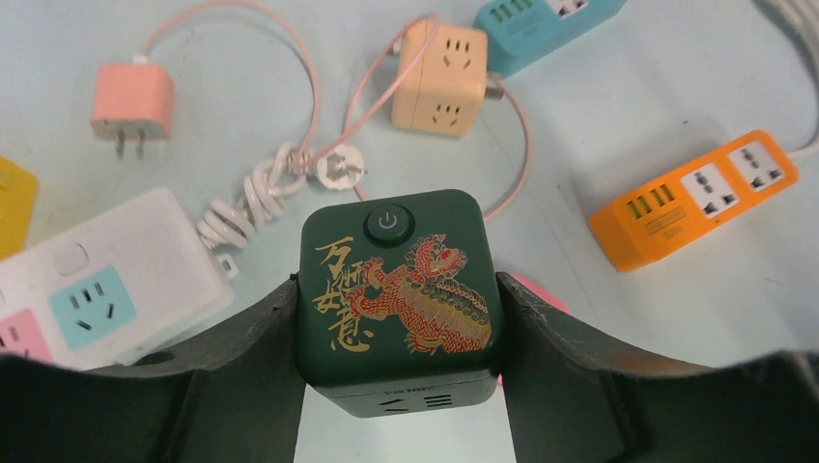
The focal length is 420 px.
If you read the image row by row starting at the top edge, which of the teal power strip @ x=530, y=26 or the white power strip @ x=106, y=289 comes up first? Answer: the teal power strip
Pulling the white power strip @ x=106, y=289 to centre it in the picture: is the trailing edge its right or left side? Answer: left
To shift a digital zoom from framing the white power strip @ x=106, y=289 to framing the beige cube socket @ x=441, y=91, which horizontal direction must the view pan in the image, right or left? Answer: right
